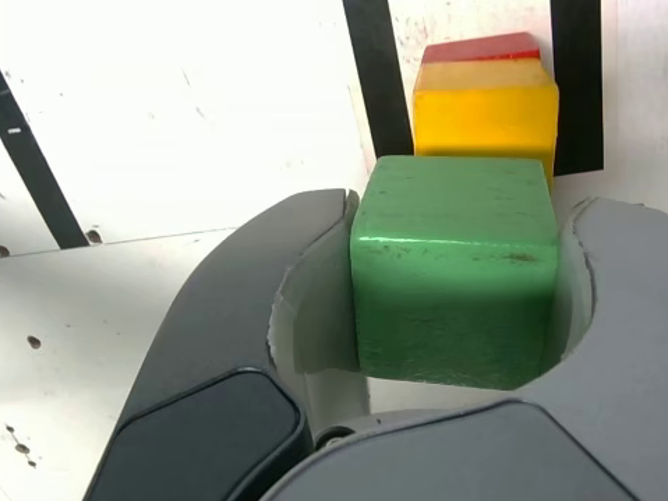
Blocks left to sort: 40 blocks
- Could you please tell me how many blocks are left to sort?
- 40 blocks
- Could you estimate how far the spot at <407, 77> is from the camera? Report lengths in mm. Use a full sentence.
- In this image, the depth of the spot at <407, 77> is roughly 229 millimetres.
- Can you see whether the red cube located at <479, 49> or the yellow cube located at <484, 122> is farther from the camera? Use a full sentence.
- Out of the red cube located at <479, 49> and the yellow cube located at <484, 122>, the one further from the camera is the red cube.
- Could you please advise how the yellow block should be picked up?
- Grip it gently by two opposite sides, taking care not to knock the blocks next to it.
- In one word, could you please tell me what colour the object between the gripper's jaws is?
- Green
- Range to the spot at <589, 73>? Report lengths in mm. Use a full sentence.
- The distance between the lens and the spot at <589, 73> is 214 millimetres.
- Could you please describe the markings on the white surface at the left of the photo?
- Dark spots and a black strip
- Depth reading at the spot at <154, 140>? Report lengths in mm. Use a full sentence.
- From where the picture was taken, the spot at <154, 140> is about 267 millimetres away.
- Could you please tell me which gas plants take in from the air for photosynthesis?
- Carbon dioxide
